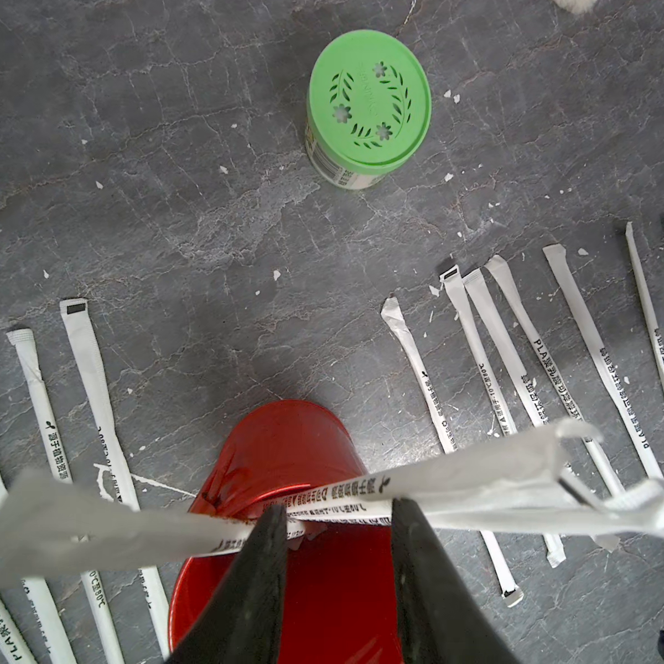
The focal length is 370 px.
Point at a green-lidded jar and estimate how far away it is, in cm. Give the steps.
Pixel: (368, 88)
Endpoints: (307, 108), (429, 112)
Span in pixels = √((429 − 307)² + (112 − 108)²) = 122 px
True span ≈ 6.7 cm
Depth = focal length × true span ÷ span in pixels = 370 × 6.7 ÷ 122 = 20.3 cm
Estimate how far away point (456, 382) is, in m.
0.27
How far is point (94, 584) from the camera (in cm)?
22.5
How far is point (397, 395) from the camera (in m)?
0.26
